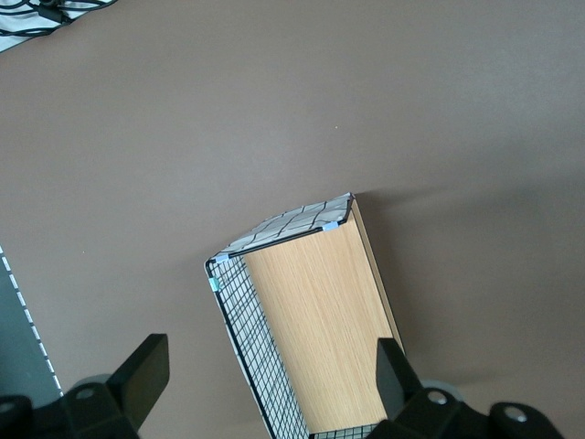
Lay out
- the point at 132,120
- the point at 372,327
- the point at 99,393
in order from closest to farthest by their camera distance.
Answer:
the point at 99,393 → the point at 372,327 → the point at 132,120

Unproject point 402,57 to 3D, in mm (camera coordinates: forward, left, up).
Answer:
(527, -161, 249)

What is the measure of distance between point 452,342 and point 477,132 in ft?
1.111

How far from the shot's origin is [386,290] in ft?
1.903

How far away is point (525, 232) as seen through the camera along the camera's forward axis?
0.539 m

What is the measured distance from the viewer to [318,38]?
54.3 cm

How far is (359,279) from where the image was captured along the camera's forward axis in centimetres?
46.4

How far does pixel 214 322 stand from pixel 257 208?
9.05 inches

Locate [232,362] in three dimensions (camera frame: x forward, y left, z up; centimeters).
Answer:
(66.3, 11.7, -25.9)

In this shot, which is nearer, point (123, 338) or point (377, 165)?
point (377, 165)

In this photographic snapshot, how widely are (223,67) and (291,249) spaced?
0.326m

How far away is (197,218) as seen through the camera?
625mm

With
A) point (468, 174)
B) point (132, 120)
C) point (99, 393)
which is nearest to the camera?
point (99, 393)

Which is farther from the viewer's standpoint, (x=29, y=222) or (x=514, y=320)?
(x=29, y=222)

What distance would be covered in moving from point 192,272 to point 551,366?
0.619 meters

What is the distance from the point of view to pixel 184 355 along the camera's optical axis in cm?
67.6

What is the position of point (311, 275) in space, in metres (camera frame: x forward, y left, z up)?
(0.475, -0.022, -0.069)

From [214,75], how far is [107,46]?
0.201 meters

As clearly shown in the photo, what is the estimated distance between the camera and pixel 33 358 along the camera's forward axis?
0.735 m

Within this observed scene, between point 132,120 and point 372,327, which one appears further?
point 132,120

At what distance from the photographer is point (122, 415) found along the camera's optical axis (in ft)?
0.284

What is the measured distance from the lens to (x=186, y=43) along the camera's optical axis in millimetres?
581

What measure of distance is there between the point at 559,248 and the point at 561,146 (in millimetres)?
151
